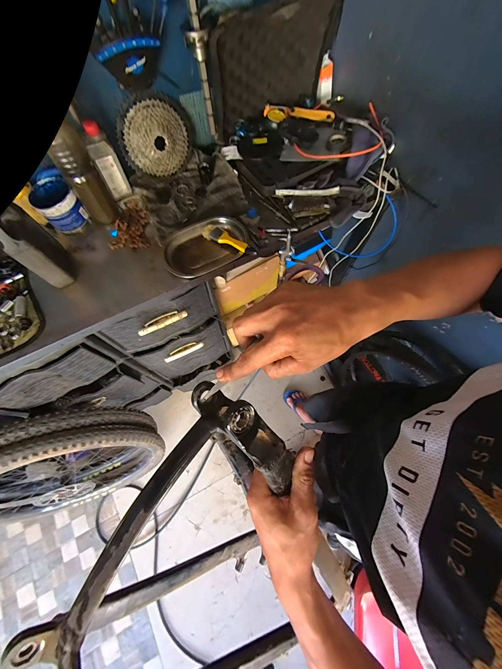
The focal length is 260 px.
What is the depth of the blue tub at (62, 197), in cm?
68.6
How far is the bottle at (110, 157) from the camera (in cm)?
67.7
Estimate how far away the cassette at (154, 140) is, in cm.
70.4
